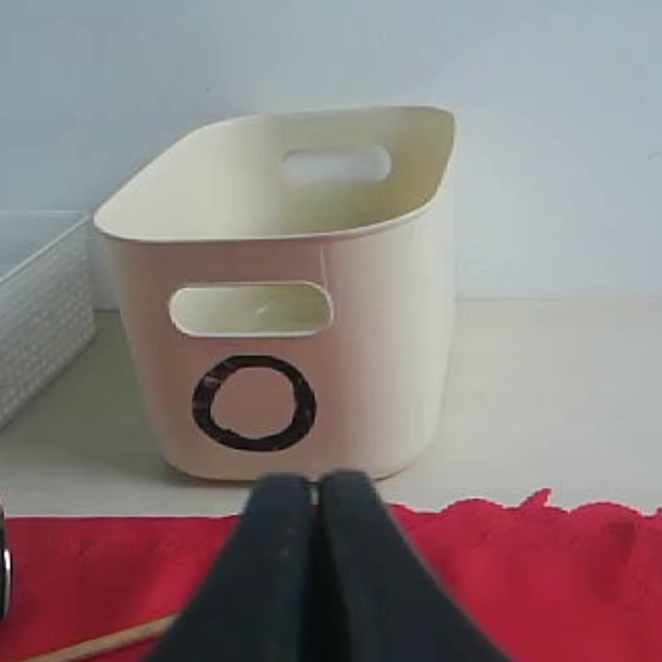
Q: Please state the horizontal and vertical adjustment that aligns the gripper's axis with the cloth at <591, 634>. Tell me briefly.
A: It's 0.113 m right and 0.196 m down.
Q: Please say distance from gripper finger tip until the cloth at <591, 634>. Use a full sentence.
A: The cloth at <591, 634> is located 0.313 m from the end effector's fingertips.
